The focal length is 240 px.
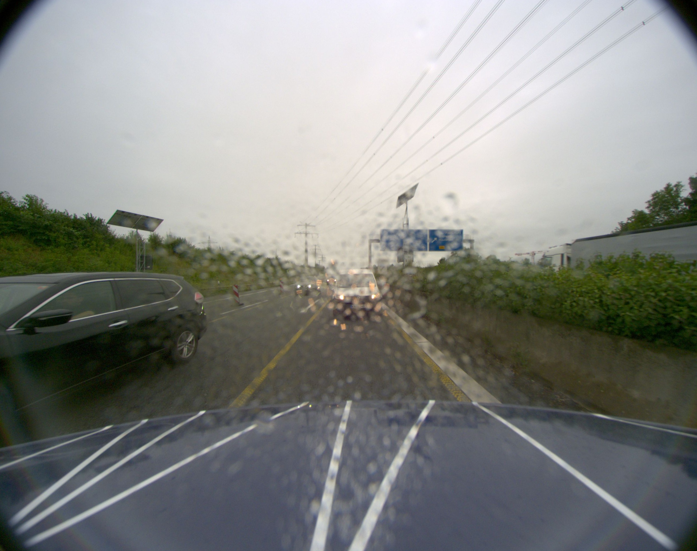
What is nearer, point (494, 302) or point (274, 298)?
point (494, 302)

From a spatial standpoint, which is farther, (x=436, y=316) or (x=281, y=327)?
(x=281, y=327)

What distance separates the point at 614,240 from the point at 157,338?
20.7 meters

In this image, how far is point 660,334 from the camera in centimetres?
219

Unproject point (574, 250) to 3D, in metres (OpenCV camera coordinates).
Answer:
(15.06, -1.85, 16.42)

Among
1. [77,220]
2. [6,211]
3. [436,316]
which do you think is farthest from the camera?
[77,220]

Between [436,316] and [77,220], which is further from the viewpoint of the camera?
[77,220]

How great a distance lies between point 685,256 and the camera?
427 inches

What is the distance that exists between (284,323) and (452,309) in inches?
218

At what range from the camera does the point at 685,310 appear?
211 centimetres

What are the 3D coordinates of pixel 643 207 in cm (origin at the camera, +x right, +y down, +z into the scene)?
(3124, -750, 2601)

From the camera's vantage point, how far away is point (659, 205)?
81.7 feet

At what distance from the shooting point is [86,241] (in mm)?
18437

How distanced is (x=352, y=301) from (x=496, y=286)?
4501mm

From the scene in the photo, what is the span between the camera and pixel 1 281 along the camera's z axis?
12.4 meters

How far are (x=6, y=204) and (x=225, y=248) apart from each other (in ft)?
108

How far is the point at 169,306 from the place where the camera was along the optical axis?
4297 mm

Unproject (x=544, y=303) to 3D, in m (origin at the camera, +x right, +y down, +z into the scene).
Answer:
(2.82, 0.36, 3.56)

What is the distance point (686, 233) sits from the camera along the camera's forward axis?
10.8m

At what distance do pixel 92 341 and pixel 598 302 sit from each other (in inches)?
238

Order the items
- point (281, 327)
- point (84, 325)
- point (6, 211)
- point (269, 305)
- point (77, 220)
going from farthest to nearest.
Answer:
point (77, 220)
point (6, 211)
point (269, 305)
point (281, 327)
point (84, 325)

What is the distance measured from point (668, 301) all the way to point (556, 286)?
1469 mm

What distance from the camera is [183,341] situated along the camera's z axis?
173 inches
